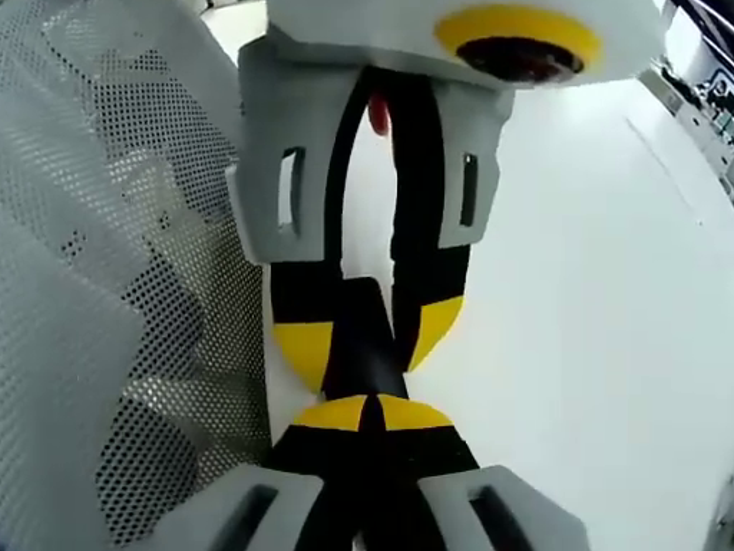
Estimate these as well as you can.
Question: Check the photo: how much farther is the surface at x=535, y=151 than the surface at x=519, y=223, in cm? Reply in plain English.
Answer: My estimate is 4.3cm.

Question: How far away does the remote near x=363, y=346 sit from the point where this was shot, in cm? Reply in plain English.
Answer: 12.1cm or so.

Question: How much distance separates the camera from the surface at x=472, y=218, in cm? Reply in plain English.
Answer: Around 9.5cm.

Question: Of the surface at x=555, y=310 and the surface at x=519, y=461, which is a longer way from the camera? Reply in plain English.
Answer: It would be the surface at x=555, y=310.

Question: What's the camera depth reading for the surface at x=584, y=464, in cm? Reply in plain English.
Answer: The depth is 12.6cm.

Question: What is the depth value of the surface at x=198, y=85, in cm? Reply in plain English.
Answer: I'd estimate 16.1cm.

